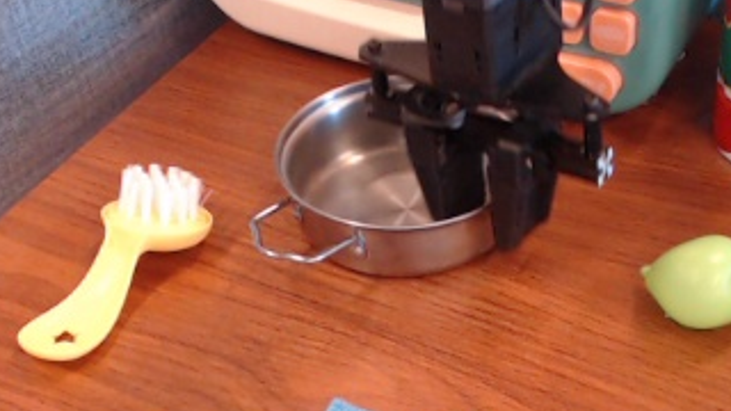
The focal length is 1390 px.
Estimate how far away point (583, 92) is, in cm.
47.2
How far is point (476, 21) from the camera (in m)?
0.46
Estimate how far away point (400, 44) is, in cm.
50.2
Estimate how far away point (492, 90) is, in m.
0.47
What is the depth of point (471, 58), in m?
0.47
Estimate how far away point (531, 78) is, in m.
0.48
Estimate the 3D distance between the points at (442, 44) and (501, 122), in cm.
3.8
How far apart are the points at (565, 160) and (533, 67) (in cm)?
3.5
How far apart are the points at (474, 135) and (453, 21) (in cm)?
4.9
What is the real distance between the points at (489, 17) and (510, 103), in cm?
3.2
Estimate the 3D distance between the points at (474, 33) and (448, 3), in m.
0.01
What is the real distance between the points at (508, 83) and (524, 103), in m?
0.01
